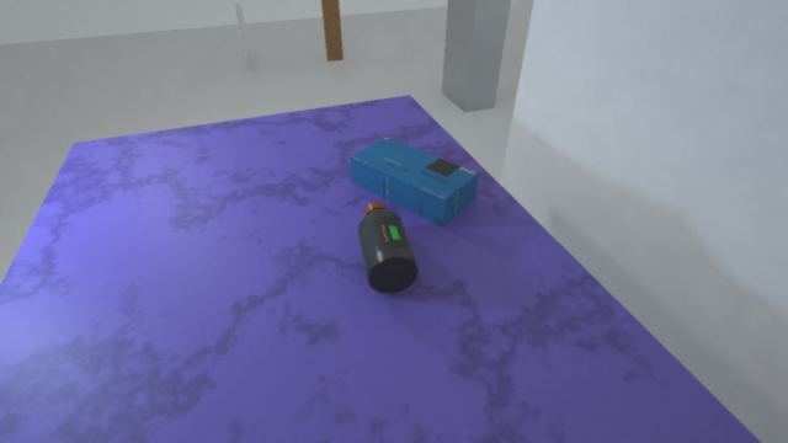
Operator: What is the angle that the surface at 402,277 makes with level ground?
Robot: About 90 degrees.
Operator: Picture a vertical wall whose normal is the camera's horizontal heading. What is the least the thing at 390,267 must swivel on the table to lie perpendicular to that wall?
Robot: About 11 degrees.
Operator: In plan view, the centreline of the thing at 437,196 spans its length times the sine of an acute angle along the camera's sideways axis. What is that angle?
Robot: About 49 degrees.
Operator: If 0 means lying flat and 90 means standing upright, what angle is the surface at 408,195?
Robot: About 90 degrees.
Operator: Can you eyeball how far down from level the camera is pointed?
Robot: About 39 degrees.
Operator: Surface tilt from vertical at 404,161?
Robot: About 90 degrees.
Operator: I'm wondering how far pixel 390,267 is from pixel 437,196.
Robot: About 0.14 m.
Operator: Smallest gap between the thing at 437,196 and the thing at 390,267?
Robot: About 0.04 m.
